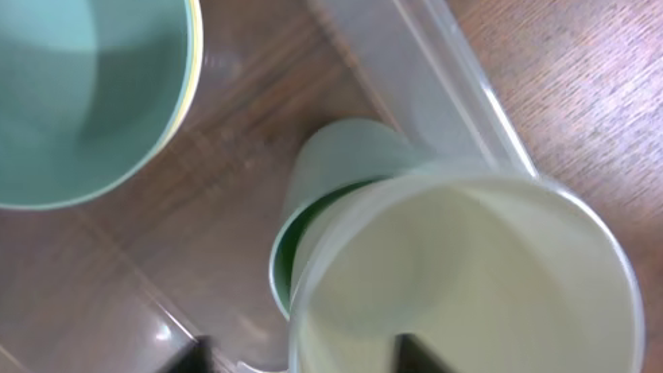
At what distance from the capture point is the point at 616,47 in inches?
9.09

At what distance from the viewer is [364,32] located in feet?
0.707

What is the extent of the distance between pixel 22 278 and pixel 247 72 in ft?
0.553

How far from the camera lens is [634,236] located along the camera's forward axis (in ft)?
0.861

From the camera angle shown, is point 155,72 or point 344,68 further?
point 344,68

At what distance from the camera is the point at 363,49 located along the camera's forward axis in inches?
8.56

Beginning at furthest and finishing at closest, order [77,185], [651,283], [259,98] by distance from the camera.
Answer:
[651,283], [259,98], [77,185]

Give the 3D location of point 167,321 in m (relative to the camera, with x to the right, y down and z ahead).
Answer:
(-0.095, 0.078, 0.246)

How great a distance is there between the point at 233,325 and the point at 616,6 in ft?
0.862

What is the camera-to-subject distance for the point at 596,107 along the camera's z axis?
238 mm

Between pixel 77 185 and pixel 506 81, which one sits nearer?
pixel 77 185

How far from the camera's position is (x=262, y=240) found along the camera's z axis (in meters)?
0.239

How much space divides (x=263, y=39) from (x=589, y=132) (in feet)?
0.587

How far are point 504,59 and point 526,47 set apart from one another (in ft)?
0.039

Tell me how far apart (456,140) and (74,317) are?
23.4 cm

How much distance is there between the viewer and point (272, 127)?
22.3 cm

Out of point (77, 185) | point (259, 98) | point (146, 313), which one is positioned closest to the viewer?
point (77, 185)

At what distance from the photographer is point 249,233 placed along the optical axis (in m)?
0.237

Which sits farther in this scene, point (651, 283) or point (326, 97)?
point (651, 283)

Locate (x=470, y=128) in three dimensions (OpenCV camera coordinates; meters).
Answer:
(0.073, -0.030, 0.234)

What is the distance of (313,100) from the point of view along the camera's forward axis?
8.71 inches

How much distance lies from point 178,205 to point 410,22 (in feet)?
0.490

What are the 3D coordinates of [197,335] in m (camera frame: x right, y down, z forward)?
(-0.079, 0.088, 0.251)
